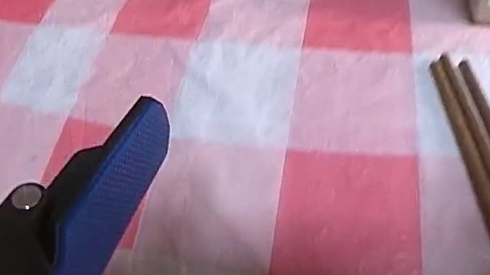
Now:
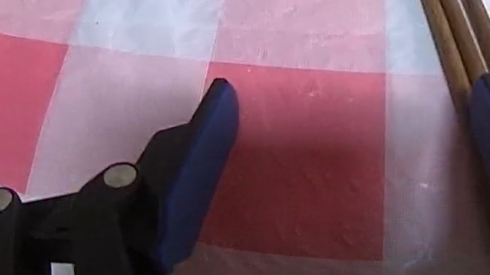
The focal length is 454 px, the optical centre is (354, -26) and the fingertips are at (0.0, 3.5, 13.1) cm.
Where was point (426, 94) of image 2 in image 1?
[448, 168]
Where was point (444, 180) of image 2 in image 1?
[464, 230]
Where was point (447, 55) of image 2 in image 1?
[462, 140]
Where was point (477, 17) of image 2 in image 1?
[484, 113]
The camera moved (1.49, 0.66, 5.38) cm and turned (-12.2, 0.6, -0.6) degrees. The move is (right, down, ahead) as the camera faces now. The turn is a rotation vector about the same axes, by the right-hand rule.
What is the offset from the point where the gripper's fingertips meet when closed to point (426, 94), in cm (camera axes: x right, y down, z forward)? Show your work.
Same point in image 1: (448, 168)
Lens distortion: too large to triangulate
Depth ≈ 13.4 cm
Right of the camera = (x − centre x) × depth / focal length = (426 − 354) × 13.4 / 454 = 2.1 cm
Down from the camera = (y − centre y) × depth / focal length = (94 − (-26)) × 13.4 / 454 = 3.5 cm
Offset = (right, down, depth) − fingertips = (2.1, 3.5, 13.4) − (0.0, 3.5, 13.1) = (2.1, 0.0, 0.3) cm
Between the fingers? maybe
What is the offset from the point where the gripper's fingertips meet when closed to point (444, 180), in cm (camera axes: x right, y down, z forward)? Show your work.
Same point in image 1: (464, 230)
Lens distortion: too large to triangulate
Depth ≈ 11.7 cm
Right of the camera ≈ 2.5 cm
Down from the camera ≈ 5.8 cm
Offset = (right, down, depth) − fingertips = (2.5, 5.8, 11.7) − (0.0, 3.5, 13.1) = (2.5, 2.3, -1.4) cm
Between the fingers? no
